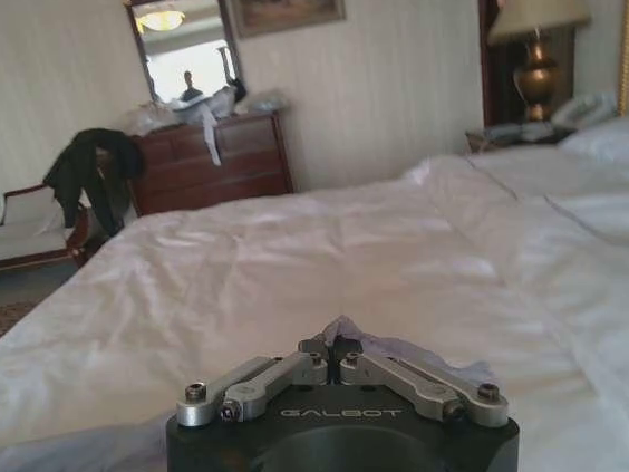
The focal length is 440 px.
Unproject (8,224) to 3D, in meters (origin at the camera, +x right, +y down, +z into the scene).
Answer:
(-2.510, -0.092, 3.499)

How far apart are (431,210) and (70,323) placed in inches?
36.80

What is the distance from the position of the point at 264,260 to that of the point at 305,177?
262.0cm

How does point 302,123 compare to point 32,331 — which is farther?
point 302,123

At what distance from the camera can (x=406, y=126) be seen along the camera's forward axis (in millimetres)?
3537

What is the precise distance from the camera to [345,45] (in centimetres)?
332.6

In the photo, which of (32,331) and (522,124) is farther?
(522,124)

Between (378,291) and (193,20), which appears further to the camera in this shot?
(193,20)

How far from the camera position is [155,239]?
142.4 cm

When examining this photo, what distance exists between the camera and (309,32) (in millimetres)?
3288

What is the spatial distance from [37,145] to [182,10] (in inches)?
62.87

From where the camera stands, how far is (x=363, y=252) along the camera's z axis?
1013 mm

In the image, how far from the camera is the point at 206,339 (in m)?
0.752

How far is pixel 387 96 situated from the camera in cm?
345.4

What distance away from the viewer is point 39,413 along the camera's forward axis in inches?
24.75

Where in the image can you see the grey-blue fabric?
[371, 340]

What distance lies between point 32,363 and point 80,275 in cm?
48.6

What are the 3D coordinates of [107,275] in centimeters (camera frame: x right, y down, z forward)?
(-56.6, 10.7, 117.7)
